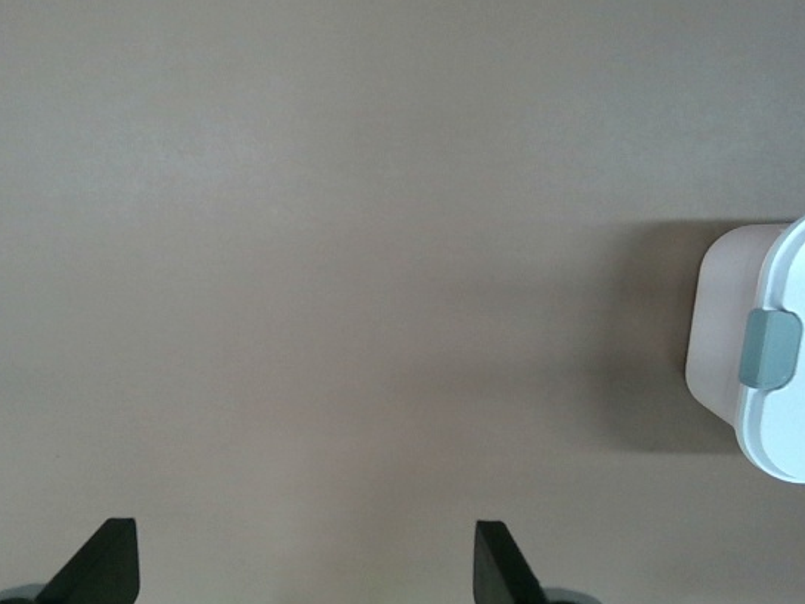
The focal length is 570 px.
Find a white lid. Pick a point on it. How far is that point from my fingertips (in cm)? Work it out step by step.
Where the fingertips would meet: at (305, 552), depth ≈ 16.4 cm
White lid: at (774, 355), depth ≈ 45.8 cm
Forward = object depth - fingertip depth = 45.8 - 16.4 = 29.4 cm
Right of the fingertips ≈ 36.0 cm
Down from the fingertips ≈ -4.6 cm
Total distance = sqrt(forward^2 + right^2 + down^2) = sqrt(29.4^2 + 36.0^2 + (-4.6)^2) = 46.7 cm
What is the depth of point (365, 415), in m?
0.647
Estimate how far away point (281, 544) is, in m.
0.683
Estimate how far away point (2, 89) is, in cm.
58.5
